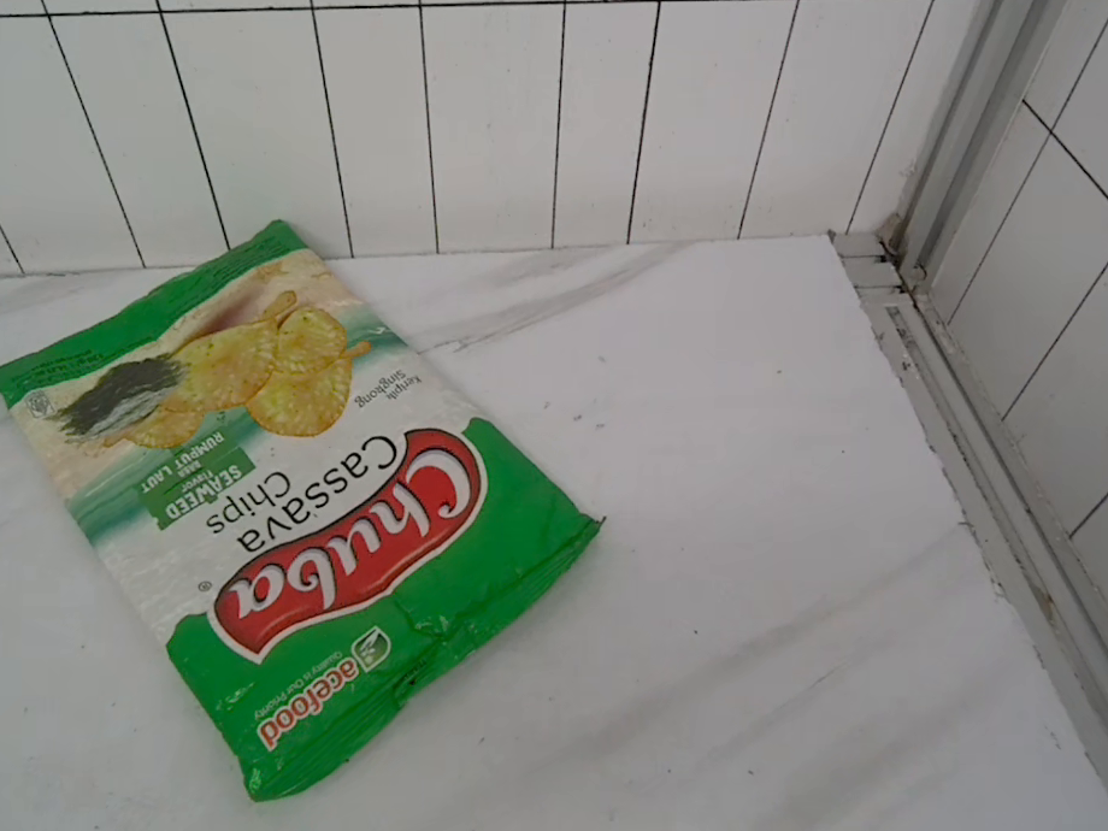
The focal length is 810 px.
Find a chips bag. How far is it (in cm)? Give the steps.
Pixel: (316, 518)
Edges: (126, 593), (448, 388)
Size in pixels = √((448 - 126)² + (593 - 388)²) = 382 px
True size ≈ 17.1 cm
Distance = focal length × true size / size in pixels = 810 × 17.1 / 382 = 36.3 cm
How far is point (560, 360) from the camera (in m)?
0.461
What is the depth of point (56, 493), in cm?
39.6
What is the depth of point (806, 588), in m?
0.374
